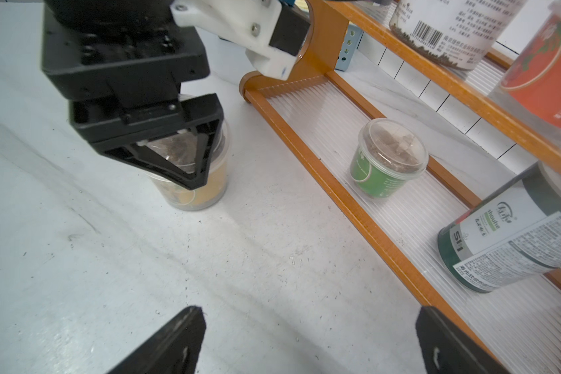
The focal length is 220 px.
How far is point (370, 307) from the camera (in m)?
0.220
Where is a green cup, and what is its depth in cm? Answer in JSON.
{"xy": [391, 156], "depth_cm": 23.3}
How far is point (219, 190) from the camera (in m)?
0.236
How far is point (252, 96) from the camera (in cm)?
33.1
